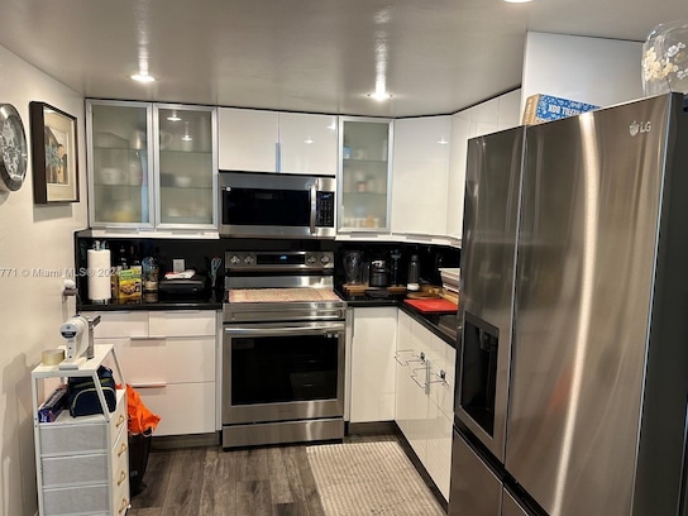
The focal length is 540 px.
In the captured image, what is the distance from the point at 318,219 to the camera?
3.58 meters

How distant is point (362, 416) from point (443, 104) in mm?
2068

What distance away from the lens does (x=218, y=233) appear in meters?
3.53

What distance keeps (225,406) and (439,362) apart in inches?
55.6

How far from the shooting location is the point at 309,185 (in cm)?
354

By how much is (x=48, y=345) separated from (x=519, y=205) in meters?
2.33

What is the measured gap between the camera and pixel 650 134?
98 centimetres

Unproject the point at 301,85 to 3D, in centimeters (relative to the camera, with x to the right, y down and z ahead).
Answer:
(-21, -88, 281)

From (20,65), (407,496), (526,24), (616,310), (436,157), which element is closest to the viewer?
(616,310)

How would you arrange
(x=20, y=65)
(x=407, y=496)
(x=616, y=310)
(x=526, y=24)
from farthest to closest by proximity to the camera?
(x=407, y=496) > (x=20, y=65) > (x=526, y=24) > (x=616, y=310)

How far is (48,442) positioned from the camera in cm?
234

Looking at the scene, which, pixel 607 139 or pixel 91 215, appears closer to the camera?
pixel 607 139

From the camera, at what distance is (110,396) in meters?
2.44

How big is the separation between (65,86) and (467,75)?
6.97 feet

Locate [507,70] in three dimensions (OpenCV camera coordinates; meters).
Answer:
(0.70, -0.80, 2.32)

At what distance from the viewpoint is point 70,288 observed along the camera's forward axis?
9.37ft

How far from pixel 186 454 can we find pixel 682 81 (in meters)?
3.19

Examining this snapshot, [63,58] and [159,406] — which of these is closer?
[63,58]

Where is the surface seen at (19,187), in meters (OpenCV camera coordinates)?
(-1.33, -0.29, 2.29)

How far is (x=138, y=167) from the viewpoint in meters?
3.47

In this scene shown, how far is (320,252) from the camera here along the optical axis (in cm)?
390

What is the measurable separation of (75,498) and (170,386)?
38.9 inches

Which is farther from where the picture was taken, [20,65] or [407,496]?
[407,496]
